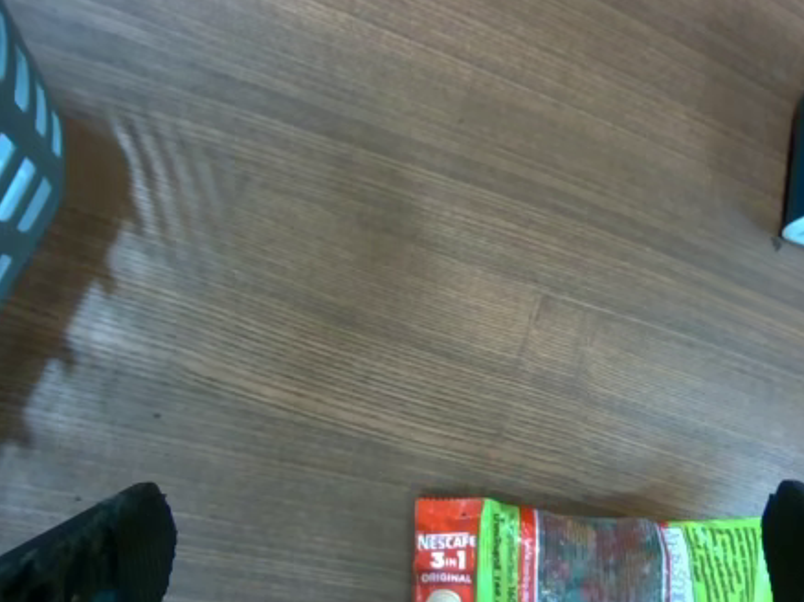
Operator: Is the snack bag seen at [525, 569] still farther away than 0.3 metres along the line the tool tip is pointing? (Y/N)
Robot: N
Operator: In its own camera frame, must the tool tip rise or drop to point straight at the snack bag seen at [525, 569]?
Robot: Down
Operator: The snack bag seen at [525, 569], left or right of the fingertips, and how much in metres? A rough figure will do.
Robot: 0.03 metres to the right
